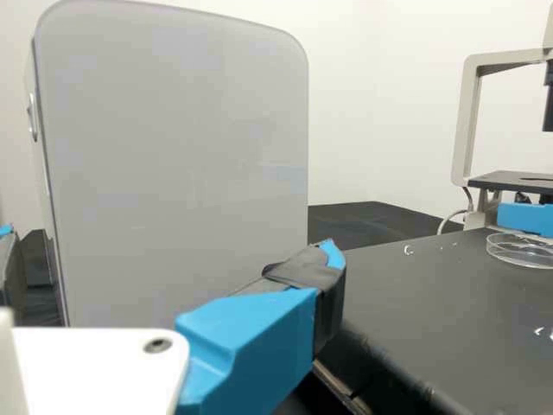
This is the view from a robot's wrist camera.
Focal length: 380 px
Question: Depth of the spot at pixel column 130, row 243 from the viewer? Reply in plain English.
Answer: Roughly 0.354 m.

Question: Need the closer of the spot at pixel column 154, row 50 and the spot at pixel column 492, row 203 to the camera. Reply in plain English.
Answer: The spot at pixel column 154, row 50, it seems.

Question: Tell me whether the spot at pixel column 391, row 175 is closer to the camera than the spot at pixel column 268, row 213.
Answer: No.

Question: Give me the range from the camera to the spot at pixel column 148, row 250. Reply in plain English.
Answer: Its depth is about 0.362 m.

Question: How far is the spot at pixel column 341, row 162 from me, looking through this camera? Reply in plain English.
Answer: Depth: 1.215 m.

